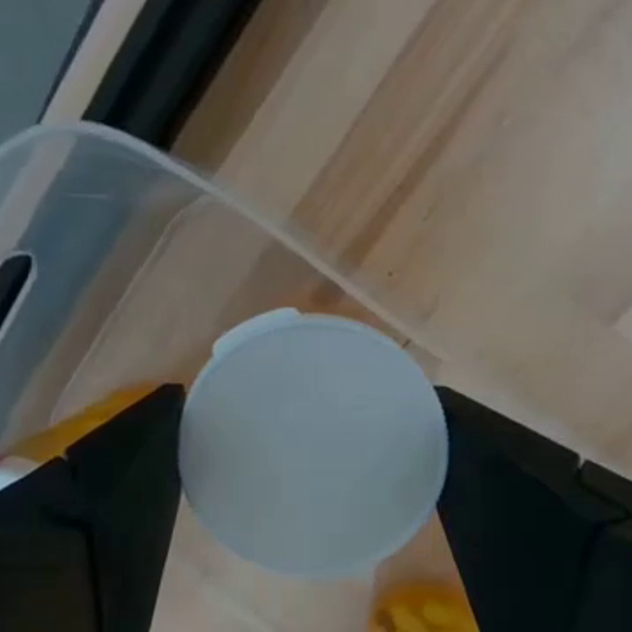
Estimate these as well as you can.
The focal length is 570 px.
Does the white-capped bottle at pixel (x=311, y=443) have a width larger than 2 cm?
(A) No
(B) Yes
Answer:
(B) Yes
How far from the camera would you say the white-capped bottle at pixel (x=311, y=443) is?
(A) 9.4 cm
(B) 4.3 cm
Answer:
(A) 9.4 cm
